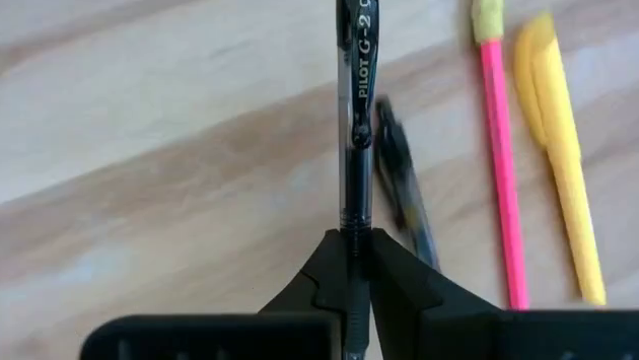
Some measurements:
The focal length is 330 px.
Query: Of the black pen at pixel <351, 118> and the spot at pixel <118, 340>, which is a longer way from the camera?
Result: the black pen at pixel <351, 118>
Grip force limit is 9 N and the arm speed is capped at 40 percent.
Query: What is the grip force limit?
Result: 9 N
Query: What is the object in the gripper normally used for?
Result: Writing
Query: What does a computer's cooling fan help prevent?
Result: Overheating
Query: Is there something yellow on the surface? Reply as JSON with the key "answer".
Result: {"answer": "yes"}
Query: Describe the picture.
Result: A black gripper holds a Pilot G-2 pen above a light wood-grain surface where another dark pen, a pink stick-shaped item and a yellow one with a clip lie.
